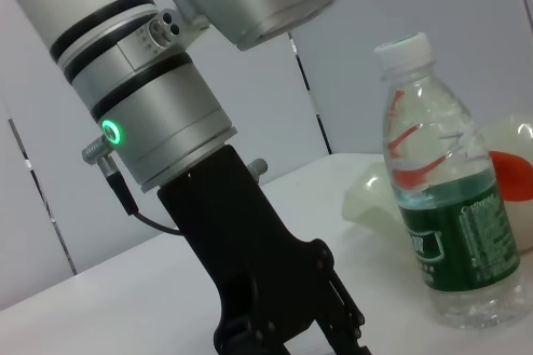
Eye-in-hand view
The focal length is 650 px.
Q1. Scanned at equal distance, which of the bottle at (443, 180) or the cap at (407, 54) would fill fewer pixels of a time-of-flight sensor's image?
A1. The cap

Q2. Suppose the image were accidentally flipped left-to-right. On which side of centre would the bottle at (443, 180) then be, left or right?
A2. Left

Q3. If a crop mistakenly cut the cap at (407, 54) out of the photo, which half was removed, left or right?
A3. Right

